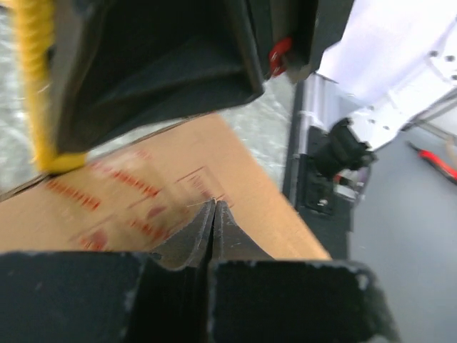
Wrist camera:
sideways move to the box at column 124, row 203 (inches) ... left by 1.8
